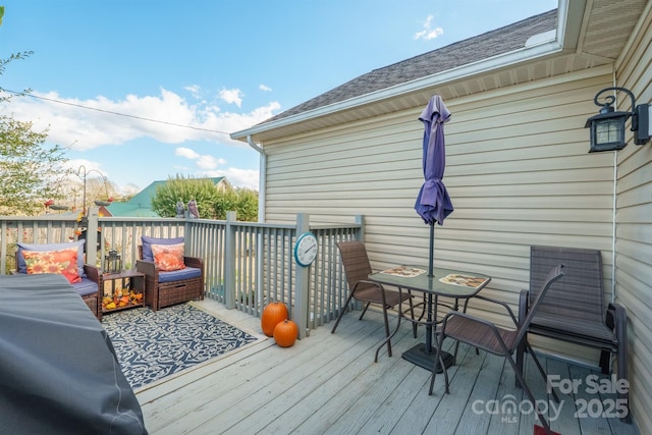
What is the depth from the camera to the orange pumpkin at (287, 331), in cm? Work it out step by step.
Opposite edges: (286, 319), (286, 347)
Actual span across the view: about 29.6 cm
Span in pixels = 347 - 319 = 28 px
Focal length: about 280 px
Distance = focal length * actual span / span in pixels = 280 * 29.6 / 28 = 296.0 cm
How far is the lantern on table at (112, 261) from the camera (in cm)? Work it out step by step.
Opposite edges: (113, 249), (113, 273)
Actual span across the view: about 35.2 cm
Span in pixels = 273 - 249 = 24 px
Distance = focal length * actual span / span in pixels = 280 * 35.2 / 24 = 410.7 cm
